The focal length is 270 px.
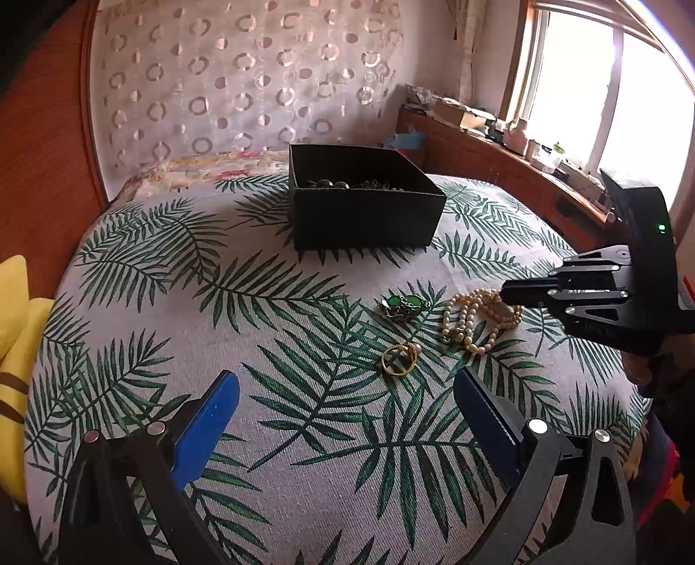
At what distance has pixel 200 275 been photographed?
18.5 centimetres

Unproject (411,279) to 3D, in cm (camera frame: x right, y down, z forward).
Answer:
(5.2, -1.3, 21.1)

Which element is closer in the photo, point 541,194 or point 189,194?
point 189,194

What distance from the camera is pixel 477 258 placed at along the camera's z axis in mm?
244

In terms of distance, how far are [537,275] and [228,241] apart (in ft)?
1.057

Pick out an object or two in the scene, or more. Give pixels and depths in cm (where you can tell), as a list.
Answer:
- green-stone brooch (404, 304): 18.0 cm
- black open box (364, 208): 19.8 cm
- round table (216, 312): 16.4 cm
- gold ring (396, 358)
- patterned curtain (238, 78): 126.7 cm
- yellow cushion (16, 349)

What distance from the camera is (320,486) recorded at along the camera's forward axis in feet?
0.336

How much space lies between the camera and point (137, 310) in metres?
0.153

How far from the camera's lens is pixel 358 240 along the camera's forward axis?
0.221 meters

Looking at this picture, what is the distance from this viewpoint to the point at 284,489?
0.324 feet

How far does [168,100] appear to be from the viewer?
1.156 m

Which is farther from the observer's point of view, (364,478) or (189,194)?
(189,194)

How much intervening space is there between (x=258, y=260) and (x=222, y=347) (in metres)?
0.082

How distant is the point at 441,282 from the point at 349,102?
6.819 ft

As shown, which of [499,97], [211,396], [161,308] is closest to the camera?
[211,396]

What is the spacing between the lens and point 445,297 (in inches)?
7.96

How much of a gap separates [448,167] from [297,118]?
3.797 feet

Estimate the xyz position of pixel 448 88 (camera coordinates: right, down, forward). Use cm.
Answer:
(83.1, -169.4, 157.5)
